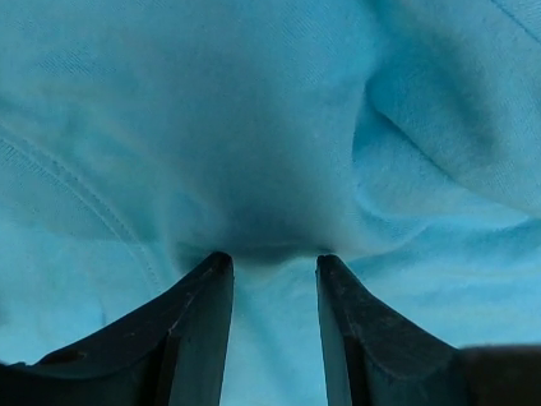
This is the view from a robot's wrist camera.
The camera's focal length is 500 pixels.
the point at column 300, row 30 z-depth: 11.2 cm
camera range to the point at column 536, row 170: 11.1 cm
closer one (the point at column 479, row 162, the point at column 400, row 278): the point at column 479, row 162
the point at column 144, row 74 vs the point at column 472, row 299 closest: the point at column 144, row 74
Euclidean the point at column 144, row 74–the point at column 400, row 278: 10.2 cm
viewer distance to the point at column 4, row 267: 16.1 cm
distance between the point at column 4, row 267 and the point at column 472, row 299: 16.0 cm
